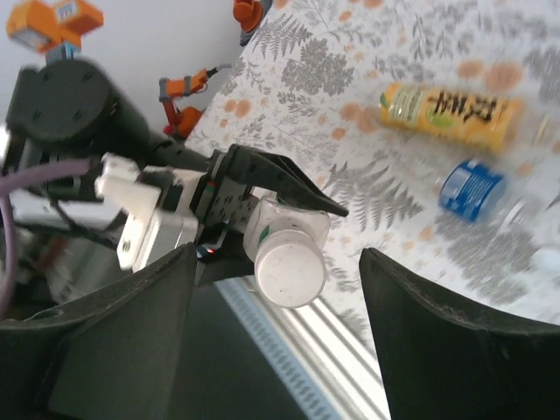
1. If the yellow bottle at x=481, y=120 and the white cap at x=290, y=270 swapped places, would the yellow bottle at x=481, y=120 look smaller to the camera afterward?
no
2. To bring the camera into contact with one of the yellow bottle at x=481, y=120 or the white cap at x=290, y=270, which needs more travel?
the yellow bottle
3. Because of the yellow bottle at x=481, y=120, which side of the frame is the risky lane, left or right?
right
4. Once the picture is given a quarter turn to the left, is the yellow bottle at x=481, y=120 positioned lower or higher than the white cap at x=290, y=270?
higher
5. A graduated filter darkens the photo progressively toward its bottom edge. Which of the white cap at x=290, y=270 or the yellow bottle at x=481, y=120 gets darkened more?
the white cap
